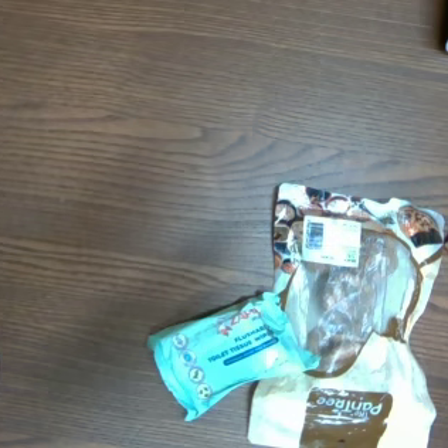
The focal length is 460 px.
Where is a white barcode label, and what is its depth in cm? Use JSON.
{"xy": [332, 236], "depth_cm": 40.7}
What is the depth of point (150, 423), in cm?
39.5
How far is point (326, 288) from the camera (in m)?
0.402
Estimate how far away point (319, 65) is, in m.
0.437
